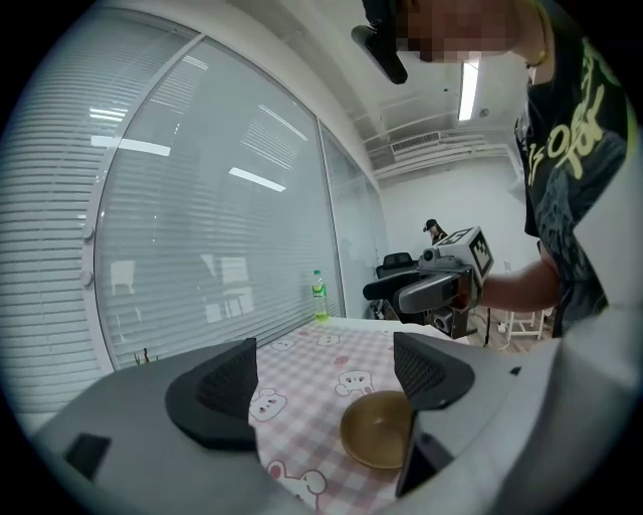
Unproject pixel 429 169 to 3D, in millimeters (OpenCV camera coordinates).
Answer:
(2225, -1914, 2513)

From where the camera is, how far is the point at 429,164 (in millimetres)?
2244

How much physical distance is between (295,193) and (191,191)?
1.669ft

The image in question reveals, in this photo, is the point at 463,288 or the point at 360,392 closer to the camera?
the point at 463,288

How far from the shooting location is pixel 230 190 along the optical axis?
18.23 inches

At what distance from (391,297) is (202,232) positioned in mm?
518

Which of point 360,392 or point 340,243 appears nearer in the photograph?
point 360,392

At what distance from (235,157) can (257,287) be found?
51.7 centimetres

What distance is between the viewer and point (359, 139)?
2264mm

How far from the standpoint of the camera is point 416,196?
2.687 meters

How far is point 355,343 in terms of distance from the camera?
1.465ft

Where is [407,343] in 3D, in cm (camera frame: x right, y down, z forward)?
(4.6, 4.5, 7.0)

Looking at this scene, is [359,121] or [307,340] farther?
[359,121]

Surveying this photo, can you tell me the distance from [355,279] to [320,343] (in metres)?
0.818

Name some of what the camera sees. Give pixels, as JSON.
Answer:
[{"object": "bowl", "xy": [372, 432]}]

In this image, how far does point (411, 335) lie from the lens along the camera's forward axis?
77mm

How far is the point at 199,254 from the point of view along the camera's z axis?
36.9cm

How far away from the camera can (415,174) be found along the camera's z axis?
2676 mm
